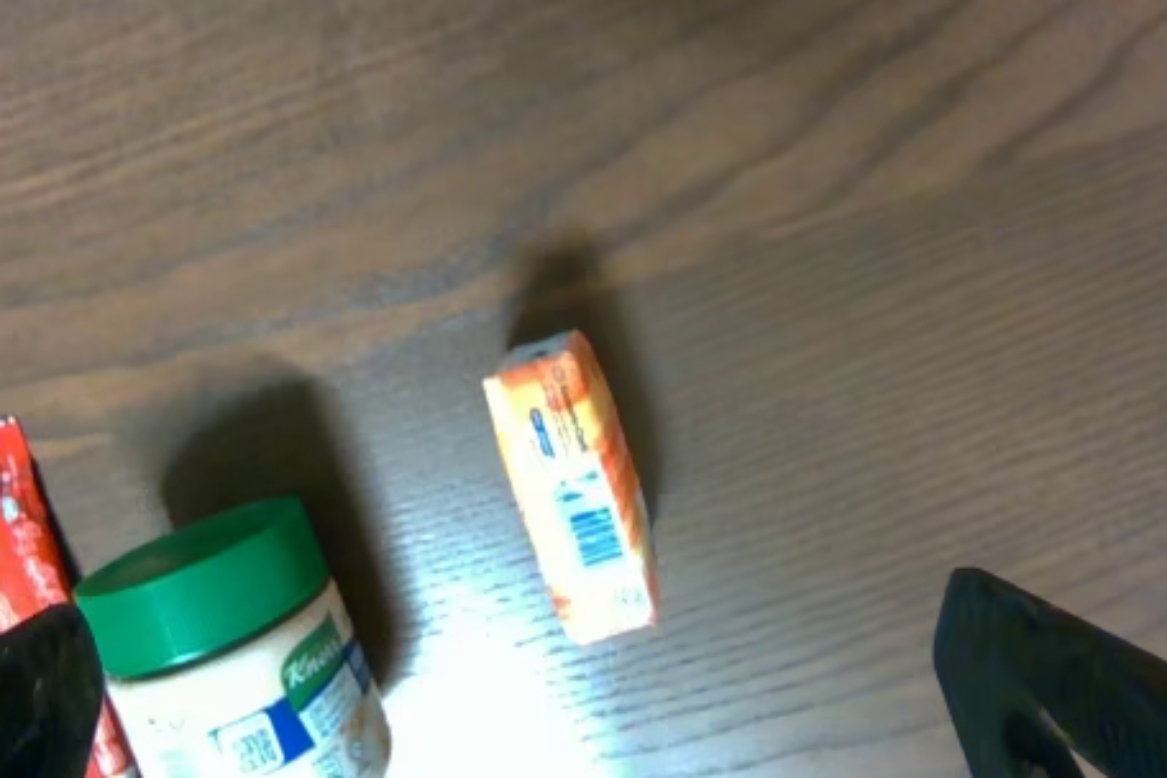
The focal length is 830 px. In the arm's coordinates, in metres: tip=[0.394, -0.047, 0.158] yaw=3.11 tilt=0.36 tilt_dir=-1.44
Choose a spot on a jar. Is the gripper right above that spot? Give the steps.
Jar: at (239, 682)
Where the gripper would land: (526, 462)
Gap right in the image ≈ -0.072 m
Gap up in the image ≈ -0.056 m
Image right, in the arm's axes = (cos(yaw), sin(yaw)) = (cos(3.11), sin(3.11)) = (-1.000, 0.032)
Image up, in the arm's axes = (-sin(yaw), cos(yaw)) = (-0.032, -1.000)
Move = gap right × image right + gap up × image up = -0.072 × (-1.000, 0.032) + (-0.056) × (-0.032, -1.000) = (0.074, 0.054) m
New position = tip + move = (0.394, -0.047) + (0.074, 0.054) = (0.468, 0.007) m
Distance to move = √(0.074² + 0.054²) = 0.092 m
Lined up (within 0.02 m)? 0.092 ≥ 0.02, so no
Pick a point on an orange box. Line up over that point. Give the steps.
Orange box: at (564, 449)
Where the gripper would land: (526, 462)
Gap right in the image ≈ 0.009 m
Gap up in the image ≈ 0.004 m
Image right, in the arm's axes = (cos(yaw), sin(yaw)) = (cos(3.11), sin(3.11)) = (-1.000, 0.032)
Image up, in the arm's axes = (-sin(yaw), cos(yaw)) = (-0.032, -1.000)
Move = gap right × image right + gap up × image up = 0.009 × (-1.000, 0.032) + 0.004 × (-0.032, -1.000) = (-0.009, -0.004) m
New position = tip + move = (0.394, -0.047) + (-0.009, -0.004) = (0.385, -0.051) m
Distance to move = √((-0.009)² + (-0.004)²) = 0.010 m
Lined up before moving (within 0.02 m)? 0.010 < 0.02, so yes
